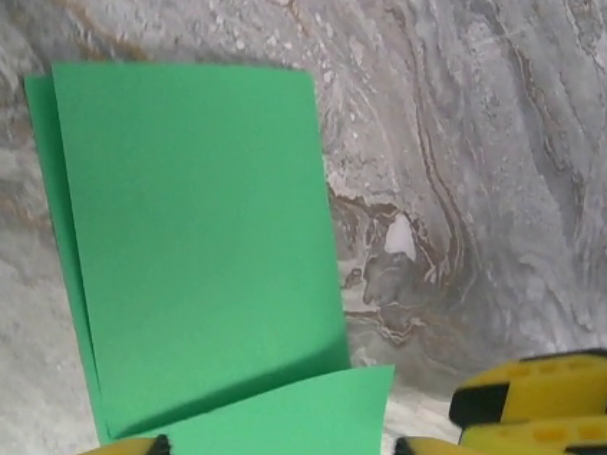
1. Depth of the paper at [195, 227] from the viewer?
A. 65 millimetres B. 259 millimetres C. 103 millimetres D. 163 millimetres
D
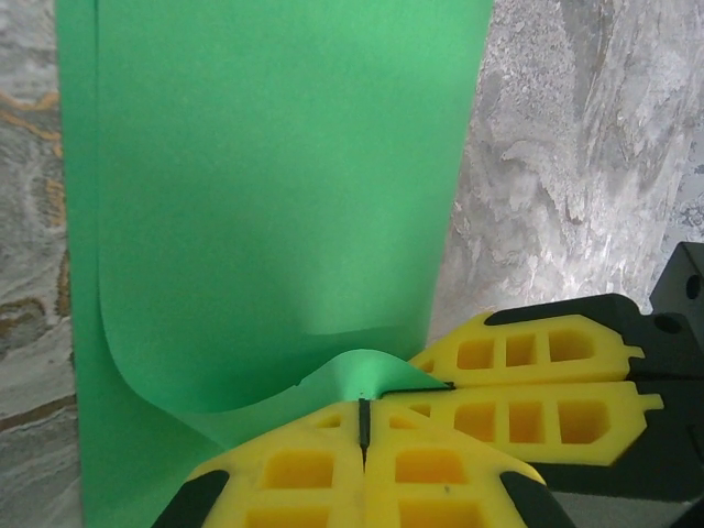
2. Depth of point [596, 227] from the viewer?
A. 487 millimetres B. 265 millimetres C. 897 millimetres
B
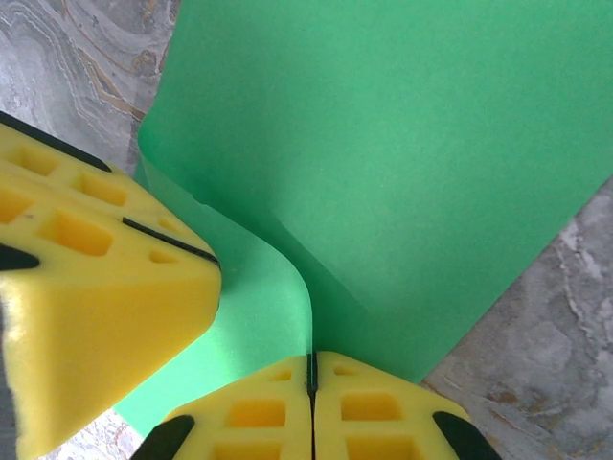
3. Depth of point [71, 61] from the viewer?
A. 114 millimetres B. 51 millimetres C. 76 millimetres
A
